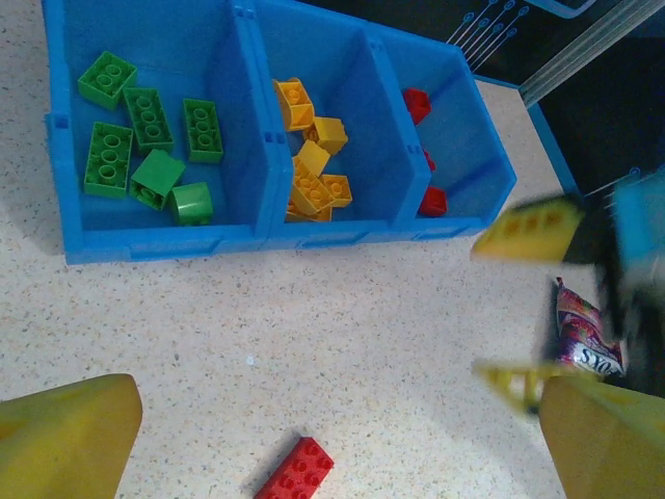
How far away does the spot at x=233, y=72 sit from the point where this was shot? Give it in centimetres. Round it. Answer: 37
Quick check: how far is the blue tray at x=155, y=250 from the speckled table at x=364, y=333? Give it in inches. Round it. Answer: 9
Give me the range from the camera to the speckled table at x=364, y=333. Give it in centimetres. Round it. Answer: 43
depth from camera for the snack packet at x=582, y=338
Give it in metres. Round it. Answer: 0.54
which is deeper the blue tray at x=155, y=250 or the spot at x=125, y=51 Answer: spot at x=125, y=51
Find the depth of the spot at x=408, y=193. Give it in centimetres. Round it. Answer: 40
